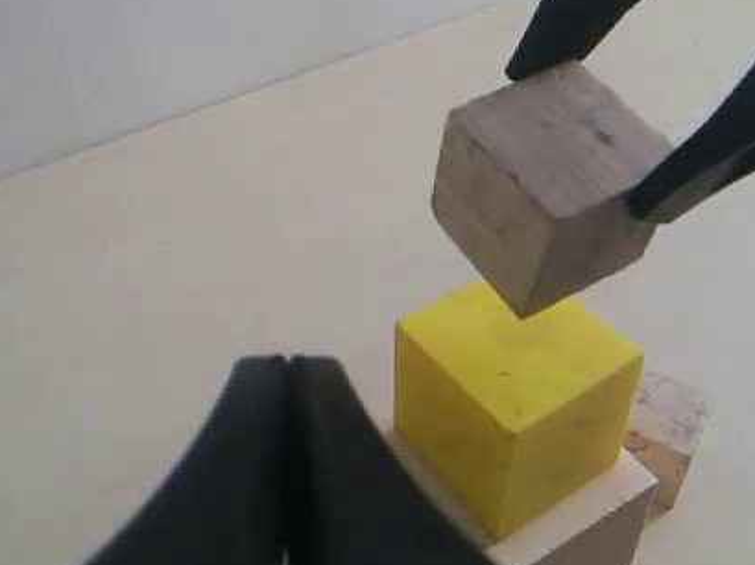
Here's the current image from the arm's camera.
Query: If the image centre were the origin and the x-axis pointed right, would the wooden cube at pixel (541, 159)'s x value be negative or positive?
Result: positive
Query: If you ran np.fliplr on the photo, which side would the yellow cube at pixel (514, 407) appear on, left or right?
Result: left
